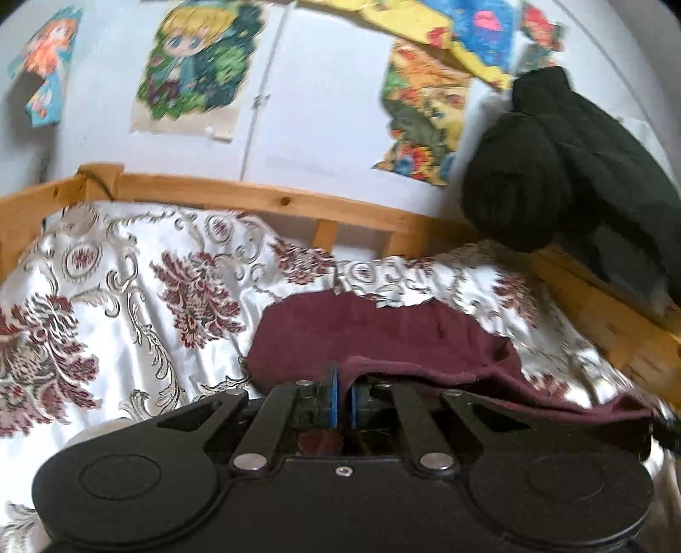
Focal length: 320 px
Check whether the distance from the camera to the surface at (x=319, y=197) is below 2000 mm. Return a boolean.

True

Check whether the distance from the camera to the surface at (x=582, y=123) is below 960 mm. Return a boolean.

True

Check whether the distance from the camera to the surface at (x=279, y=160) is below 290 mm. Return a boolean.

False

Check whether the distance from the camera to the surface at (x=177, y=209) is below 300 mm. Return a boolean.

False

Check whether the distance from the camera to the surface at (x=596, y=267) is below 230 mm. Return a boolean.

False

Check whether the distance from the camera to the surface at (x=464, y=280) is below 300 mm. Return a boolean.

False

